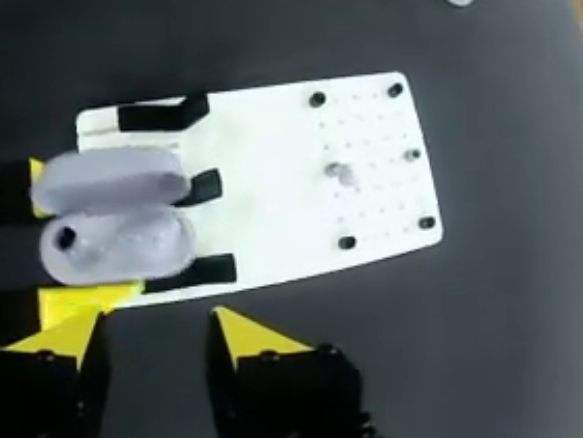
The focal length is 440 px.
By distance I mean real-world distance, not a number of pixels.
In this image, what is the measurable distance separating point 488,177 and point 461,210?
0.05 meters

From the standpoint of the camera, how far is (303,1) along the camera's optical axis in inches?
15.09

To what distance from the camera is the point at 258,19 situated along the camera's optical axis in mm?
368

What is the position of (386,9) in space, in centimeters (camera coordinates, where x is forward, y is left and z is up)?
(40.8, -10.8, 20.6)

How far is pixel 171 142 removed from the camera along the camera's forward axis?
33.0 centimetres

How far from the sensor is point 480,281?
401 mm

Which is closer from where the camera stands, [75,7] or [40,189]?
[40,189]

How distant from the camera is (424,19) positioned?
1.375 feet

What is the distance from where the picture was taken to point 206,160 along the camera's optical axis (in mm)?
336

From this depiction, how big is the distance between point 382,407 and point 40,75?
41.6 cm

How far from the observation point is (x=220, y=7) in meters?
0.36

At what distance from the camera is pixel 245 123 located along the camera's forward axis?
0.35m

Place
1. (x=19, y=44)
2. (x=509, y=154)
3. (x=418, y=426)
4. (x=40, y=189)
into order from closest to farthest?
(x=40, y=189) → (x=19, y=44) → (x=418, y=426) → (x=509, y=154)

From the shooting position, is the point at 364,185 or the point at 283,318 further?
the point at 364,185

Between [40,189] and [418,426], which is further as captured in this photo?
[418,426]

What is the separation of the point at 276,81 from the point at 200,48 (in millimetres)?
72

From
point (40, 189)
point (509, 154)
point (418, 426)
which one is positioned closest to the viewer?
point (40, 189)

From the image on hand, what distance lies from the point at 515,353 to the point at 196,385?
0.33 m

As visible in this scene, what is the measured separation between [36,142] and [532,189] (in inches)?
19.33

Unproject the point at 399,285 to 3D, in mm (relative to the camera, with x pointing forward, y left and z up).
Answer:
(376, -96, -59)

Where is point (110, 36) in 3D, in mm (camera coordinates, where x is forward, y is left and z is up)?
(331, 151, 157)

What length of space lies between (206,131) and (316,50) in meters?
0.13

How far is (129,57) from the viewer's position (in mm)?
333
